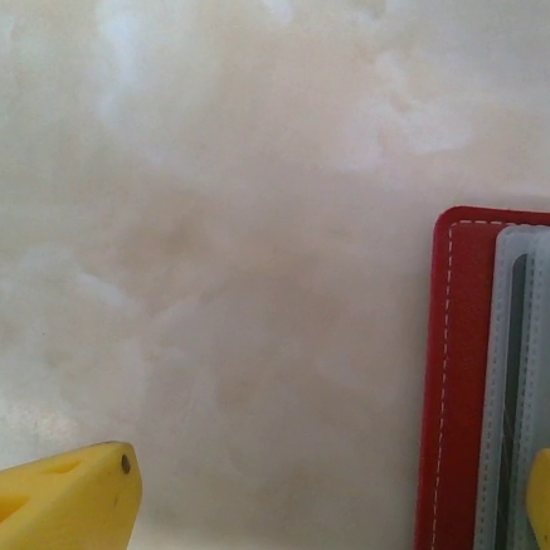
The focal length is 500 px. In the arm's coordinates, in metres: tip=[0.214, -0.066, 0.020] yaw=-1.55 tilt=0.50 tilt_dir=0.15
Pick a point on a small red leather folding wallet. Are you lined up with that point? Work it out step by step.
Small red leather folding wallet: pixel (467, 232)
Where the gripper would land: (339, 451)
Error right in the picture ≈ 0.027 m
Error up in the picture ≈ 0.047 m
Picture right, in the arm's axes = (cos(yaw), sin(yaw)) = (cos(-1.55), sin(-1.55)) = (0.021, -1.000)
Picture up, in the arm's axes = (-sin(yaw), cos(yaw)) = (1.000, 0.021)
Move = error right × picture right + error up × picture up = 0.027 × (0.021, -1.000) + 0.047 × (1.000, 0.021) = (0.048, -0.026) m
Target = tip + move = (0.214, -0.066) + (0.048, -0.026) = (0.262, -0.092) m
Distance to move = √(0.048² + (-0.026)²) = 0.055 m
Lined up (within 0.02 m)? 0.055 ≥ 0.02, so no
